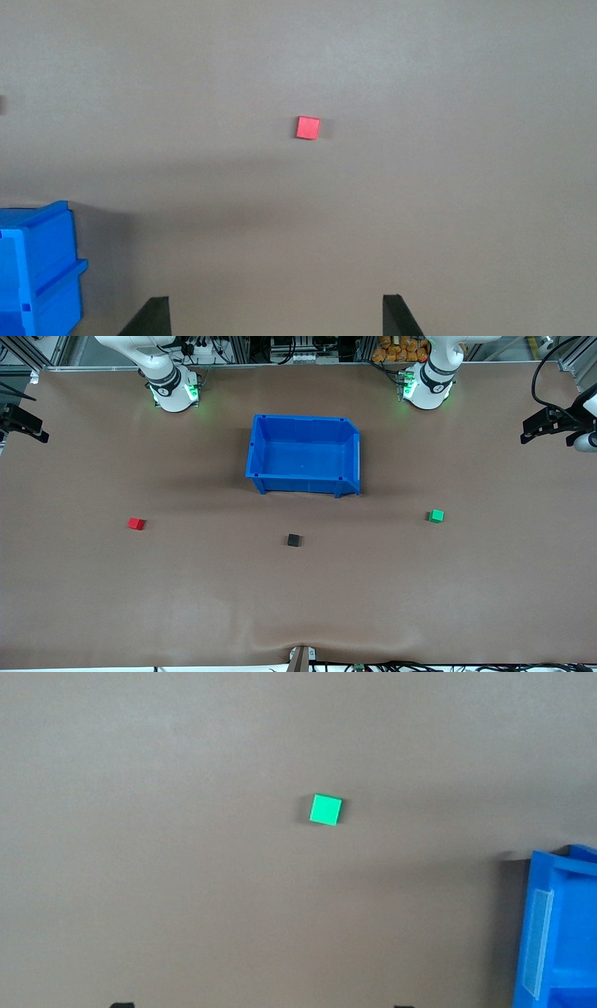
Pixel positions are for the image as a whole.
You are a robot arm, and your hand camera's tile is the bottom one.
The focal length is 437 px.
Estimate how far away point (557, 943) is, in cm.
63.1
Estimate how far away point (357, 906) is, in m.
0.64
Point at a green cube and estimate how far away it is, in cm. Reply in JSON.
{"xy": [325, 809], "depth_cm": 57.6}
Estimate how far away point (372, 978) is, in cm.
66.2
